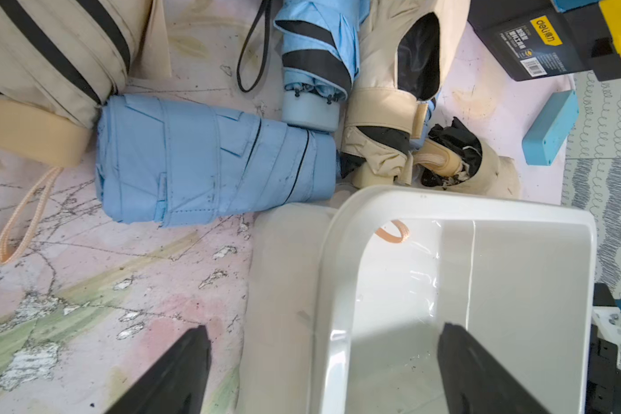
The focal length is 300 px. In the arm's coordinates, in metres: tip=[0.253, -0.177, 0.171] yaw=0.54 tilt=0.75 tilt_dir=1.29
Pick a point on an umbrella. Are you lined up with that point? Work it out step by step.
Umbrella: pixel (193, 162)
Spot straight below the gripper: (206, 251)
Gap right in the image ≈ -0.018 m
Gap up in the image ≈ 0.059 m
Image right, in the arm's axes = (cos(yaw), sin(yaw)) = (cos(0.54), sin(0.54)) = (0.858, 0.514)
Image up, in the arm's axes = (-sin(yaw), cos(yaw)) = (-0.514, 0.858)
Move = gap right × image right + gap up × image up = -0.018 × (0.858, 0.514) + 0.059 × (-0.514, 0.858) = (-0.046, 0.041) m
New position = tip + move = (0.253, -0.177) + (-0.046, 0.041) = (0.207, -0.136) m
Length of the move = √((-0.046)² + 0.041²) = 0.062 m
Lined up (within 0.02 m)? 0.062 ≥ 0.02, so no
